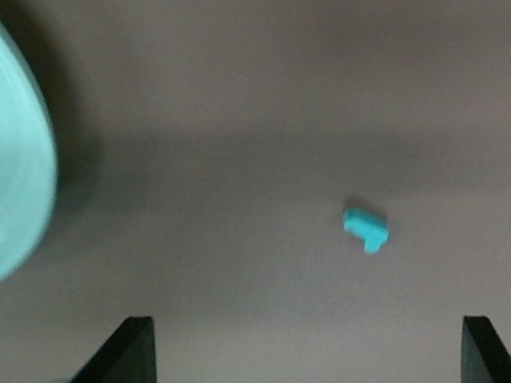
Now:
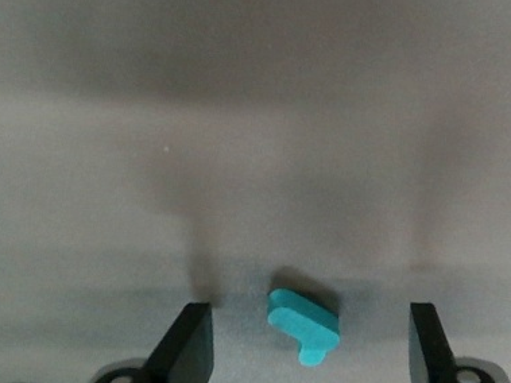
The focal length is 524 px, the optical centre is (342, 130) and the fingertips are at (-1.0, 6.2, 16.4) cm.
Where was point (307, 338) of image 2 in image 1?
[368, 237]
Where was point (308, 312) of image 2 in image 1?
[367, 221]
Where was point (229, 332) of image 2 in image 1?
[321, 235]
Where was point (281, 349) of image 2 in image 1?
[353, 244]
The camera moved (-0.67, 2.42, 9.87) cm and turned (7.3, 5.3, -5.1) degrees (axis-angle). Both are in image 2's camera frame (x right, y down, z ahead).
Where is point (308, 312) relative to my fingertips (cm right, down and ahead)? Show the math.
In image 1: (367, 221)
Lens distortion: small, but the shift is too small to rely on once the turn is undone
Depth by eye ≈ 15.5 cm
Right of the camera = (x − centre x) × depth / focal length = (308 − 342) × 15.5 / 524 = -1.0 cm
Down from the camera = (y − centre y) × depth / focal length = (312 − 130) × 15.5 / 524 = 5.4 cm
From the fingertips = (right, down, depth) − fingertips = (-1.0, 5.4, 15.5) − (-1.0, 6.2, 16.4) = (0.0, -0.8, -0.9) cm
Between the fingers? yes
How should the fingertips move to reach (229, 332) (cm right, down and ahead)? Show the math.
In image 1: (321, 235)
Lens distortion: small
With the camera's turn undone = (321, 235) rotated by (-7.3, -5.3, 5.1) degrees = (258, 303)
Shift in x = 258 − 229 = 29 px
Pixels from centre = 258 − 342 = -84 px
Depth = (focal length × move right − pixels from centre × move ahead) / shift = (524 × (-0.67) − (-84) × 9.87) / 29 = (-351.08 − (-829.08)) / 29 = 478 / 29 = 16.5 cm
Right of the camera = (x − centre x) × depth / focal length = (229 − 342) × 16.5 / 524 = -3.6 cm
Down from the camera = (y − centre y) × depth / focal length = (332 − 130) × 16.5 / 524 = 6.4 cm
From the fingertips = (right, down, depth) − fingertips = (-3.6, 6.4, 16.5) − (-1.0, 6.2, 16.4) = (-2.6, 0.2, 0.1) cm
Between the fingers? maybe
